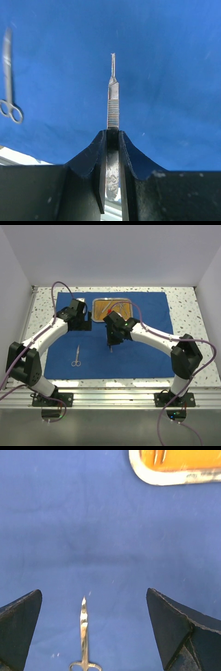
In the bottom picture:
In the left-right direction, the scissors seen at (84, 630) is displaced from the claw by 21 mm to the left.
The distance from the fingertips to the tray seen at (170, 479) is 169 mm.
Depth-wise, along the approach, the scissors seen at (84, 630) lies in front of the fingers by 23 mm.
